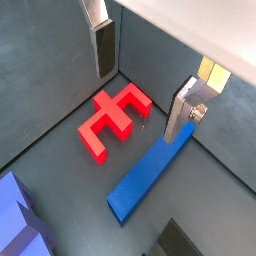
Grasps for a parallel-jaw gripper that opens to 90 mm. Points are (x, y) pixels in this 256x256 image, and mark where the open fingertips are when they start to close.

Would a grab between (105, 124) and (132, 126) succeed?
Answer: No

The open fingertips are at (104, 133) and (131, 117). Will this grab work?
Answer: Yes

